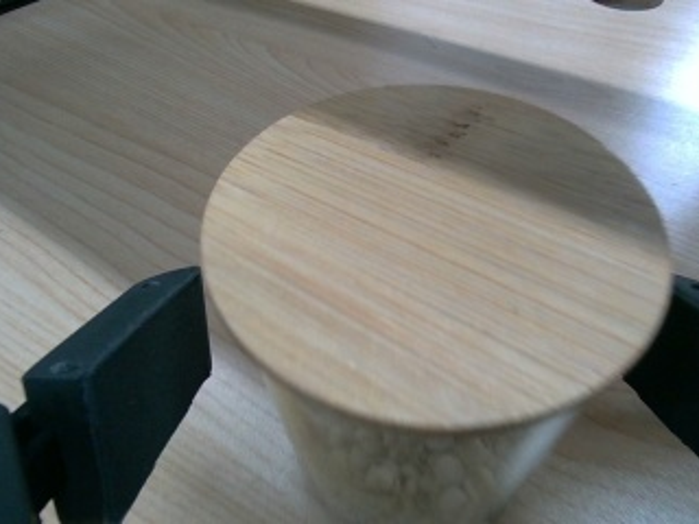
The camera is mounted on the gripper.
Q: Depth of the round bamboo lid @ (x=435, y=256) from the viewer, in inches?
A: 2.6in
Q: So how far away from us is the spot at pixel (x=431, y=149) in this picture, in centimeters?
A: 8.0cm
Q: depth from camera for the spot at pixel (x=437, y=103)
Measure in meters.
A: 0.089m
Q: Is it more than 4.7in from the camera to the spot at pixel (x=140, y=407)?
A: no
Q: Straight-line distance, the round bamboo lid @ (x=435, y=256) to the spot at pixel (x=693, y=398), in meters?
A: 0.050m
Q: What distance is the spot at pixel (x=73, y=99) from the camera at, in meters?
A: 0.255m
